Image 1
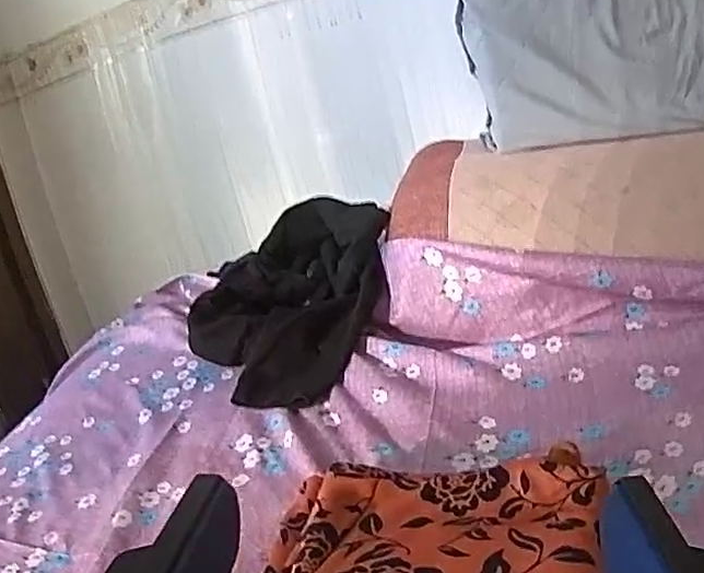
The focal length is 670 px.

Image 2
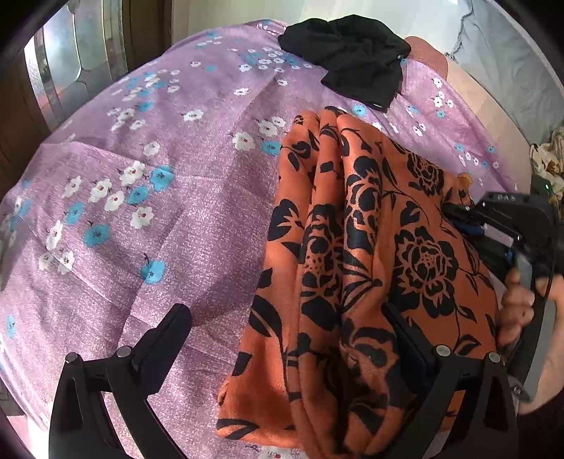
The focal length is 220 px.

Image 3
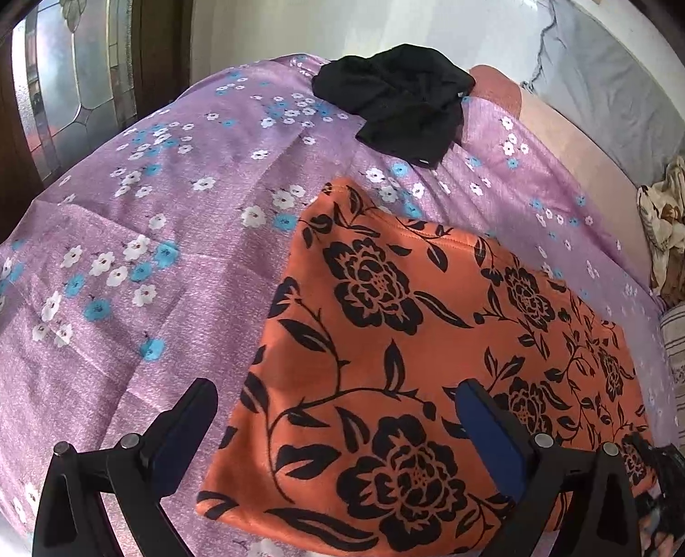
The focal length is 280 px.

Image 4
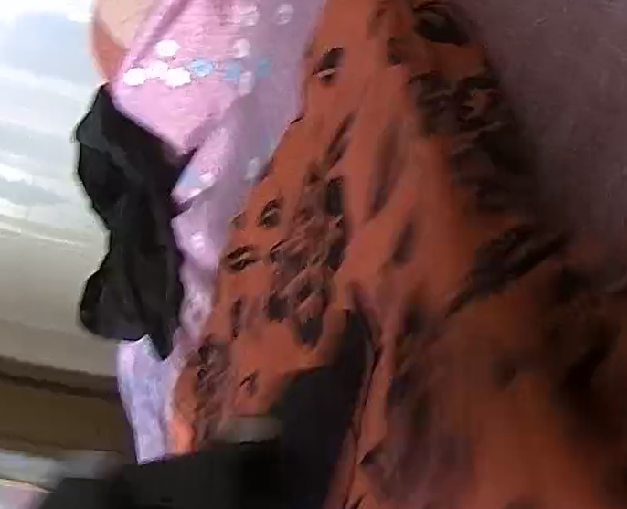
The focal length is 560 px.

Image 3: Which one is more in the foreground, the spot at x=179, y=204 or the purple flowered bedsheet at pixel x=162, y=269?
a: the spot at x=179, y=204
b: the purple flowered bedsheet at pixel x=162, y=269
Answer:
b
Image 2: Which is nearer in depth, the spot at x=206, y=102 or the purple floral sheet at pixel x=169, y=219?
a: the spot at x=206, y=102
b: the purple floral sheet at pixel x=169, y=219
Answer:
b
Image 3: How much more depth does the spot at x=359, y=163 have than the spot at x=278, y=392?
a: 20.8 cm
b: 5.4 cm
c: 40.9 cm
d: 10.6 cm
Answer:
a
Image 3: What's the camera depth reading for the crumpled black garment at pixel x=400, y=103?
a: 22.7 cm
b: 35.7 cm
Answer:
b
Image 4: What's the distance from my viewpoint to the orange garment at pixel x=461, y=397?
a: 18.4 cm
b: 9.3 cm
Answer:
b
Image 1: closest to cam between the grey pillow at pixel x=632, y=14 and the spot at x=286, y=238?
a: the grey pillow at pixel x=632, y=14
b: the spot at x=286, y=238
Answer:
a
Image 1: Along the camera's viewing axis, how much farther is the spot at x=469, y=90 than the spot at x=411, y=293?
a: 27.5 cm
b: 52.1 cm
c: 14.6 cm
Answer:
c
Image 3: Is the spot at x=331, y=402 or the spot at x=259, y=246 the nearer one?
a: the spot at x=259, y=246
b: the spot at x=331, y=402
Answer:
b
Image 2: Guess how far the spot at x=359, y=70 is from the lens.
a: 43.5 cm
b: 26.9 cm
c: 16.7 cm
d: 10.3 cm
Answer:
b
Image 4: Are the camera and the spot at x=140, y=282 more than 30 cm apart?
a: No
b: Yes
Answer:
b
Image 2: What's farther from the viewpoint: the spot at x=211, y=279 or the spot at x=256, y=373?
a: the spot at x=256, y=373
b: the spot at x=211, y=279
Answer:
b
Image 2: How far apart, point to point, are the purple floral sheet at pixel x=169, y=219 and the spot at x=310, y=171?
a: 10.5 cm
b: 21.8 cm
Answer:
a
